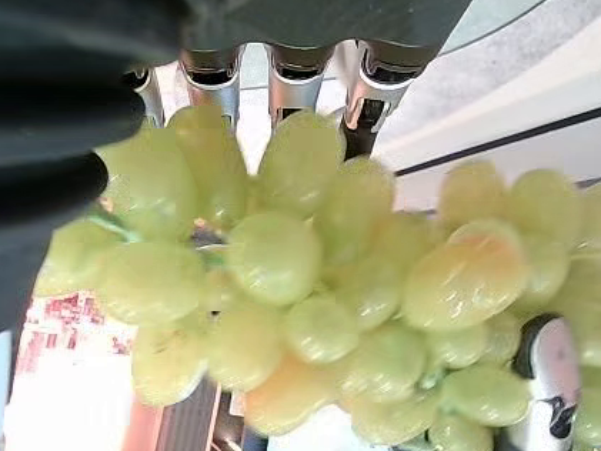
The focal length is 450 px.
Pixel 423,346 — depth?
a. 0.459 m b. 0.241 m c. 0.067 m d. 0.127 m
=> d. 0.127 m
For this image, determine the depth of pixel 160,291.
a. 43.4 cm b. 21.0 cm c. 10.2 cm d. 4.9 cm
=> c. 10.2 cm
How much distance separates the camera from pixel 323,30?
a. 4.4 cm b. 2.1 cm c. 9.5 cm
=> c. 9.5 cm
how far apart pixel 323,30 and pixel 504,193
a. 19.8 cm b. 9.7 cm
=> b. 9.7 cm
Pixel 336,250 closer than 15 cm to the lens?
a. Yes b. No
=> a. Yes
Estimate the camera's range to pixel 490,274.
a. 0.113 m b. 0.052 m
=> a. 0.113 m
